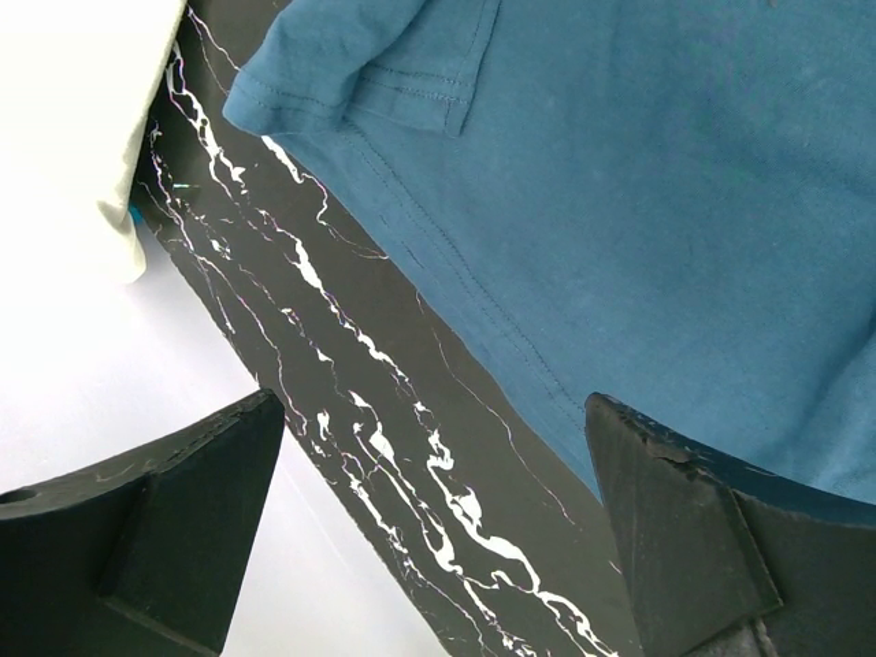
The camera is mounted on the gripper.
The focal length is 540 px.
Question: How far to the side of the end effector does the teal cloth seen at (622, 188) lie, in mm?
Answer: 64 millimetres right, more or less.

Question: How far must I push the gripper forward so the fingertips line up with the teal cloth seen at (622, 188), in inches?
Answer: Close to 3.0 inches.

